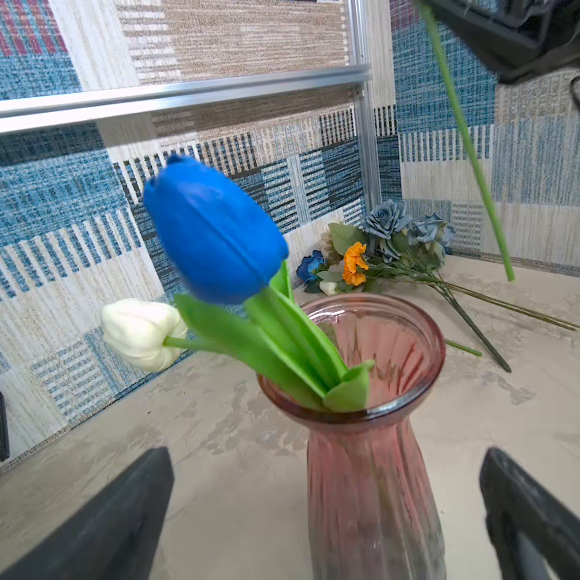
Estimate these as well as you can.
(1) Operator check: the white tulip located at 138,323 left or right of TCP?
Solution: left
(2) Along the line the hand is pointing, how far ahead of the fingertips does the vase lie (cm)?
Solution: approximately 5 cm
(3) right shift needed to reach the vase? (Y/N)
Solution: Y
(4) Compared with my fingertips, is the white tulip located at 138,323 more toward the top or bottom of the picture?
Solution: top
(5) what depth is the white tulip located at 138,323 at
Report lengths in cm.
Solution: approximately 16 cm
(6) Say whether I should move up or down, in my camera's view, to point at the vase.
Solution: down
